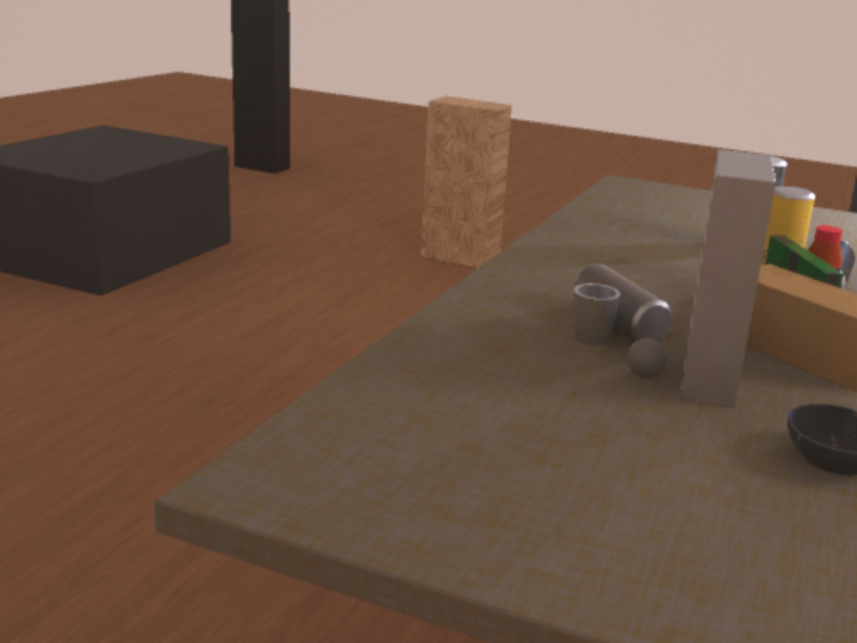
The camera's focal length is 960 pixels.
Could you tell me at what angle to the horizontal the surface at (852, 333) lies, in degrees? roughly 90 deg
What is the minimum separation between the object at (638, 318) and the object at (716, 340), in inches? roughly 1 inch
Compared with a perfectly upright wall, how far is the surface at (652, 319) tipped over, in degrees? roughly 0 deg
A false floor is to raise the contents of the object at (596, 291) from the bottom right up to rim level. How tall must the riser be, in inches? roughly 2 inches
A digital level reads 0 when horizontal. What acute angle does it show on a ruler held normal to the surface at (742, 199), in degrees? roughly 0 deg
